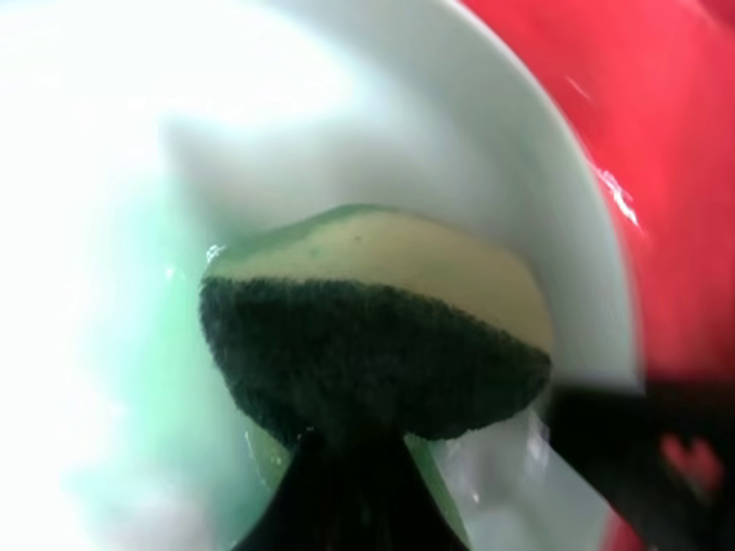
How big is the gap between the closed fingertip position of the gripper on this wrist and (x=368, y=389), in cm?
1.2

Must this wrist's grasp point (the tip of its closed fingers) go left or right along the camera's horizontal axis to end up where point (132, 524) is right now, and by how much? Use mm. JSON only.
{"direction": "left", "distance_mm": 42}

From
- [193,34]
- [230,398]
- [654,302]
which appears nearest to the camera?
[193,34]

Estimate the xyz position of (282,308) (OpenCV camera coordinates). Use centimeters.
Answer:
(-1.6, 0.6, 9.4)

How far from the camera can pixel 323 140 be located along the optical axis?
9.2cm

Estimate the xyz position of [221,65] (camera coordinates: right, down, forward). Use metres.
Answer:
(-0.024, -0.035, 0.082)

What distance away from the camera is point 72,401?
0.084 m

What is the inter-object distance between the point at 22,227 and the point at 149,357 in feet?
0.100

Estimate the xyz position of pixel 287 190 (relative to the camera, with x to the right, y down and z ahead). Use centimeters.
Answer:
(-1.5, -1.6, 9.3)

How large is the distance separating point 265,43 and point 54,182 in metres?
0.041

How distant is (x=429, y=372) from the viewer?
10.2 centimetres

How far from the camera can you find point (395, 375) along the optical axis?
0.099m

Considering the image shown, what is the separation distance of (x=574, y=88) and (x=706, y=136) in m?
0.048

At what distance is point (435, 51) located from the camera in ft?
0.316

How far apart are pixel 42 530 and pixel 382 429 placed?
64 millimetres

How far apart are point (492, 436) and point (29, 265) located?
10.5cm

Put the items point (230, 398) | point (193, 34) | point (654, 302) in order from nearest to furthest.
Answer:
point (193, 34) → point (230, 398) → point (654, 302)

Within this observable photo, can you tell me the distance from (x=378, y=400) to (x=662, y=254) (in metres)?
0.091

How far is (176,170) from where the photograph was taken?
3.26 inches

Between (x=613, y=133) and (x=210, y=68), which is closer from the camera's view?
(x=210, y=68)

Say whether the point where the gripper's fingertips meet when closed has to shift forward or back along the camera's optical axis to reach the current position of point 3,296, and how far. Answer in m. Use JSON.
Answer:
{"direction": "back", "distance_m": 0.019}

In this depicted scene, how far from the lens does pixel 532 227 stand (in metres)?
0.119

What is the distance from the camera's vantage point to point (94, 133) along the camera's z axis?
0.252 feet

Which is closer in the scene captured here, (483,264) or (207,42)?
(207,42)

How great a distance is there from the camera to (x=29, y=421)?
8.2 cm

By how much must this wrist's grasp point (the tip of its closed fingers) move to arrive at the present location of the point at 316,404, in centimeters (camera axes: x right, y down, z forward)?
(-0.7, -0.9, 0.0)

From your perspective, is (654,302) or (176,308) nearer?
(176,308)
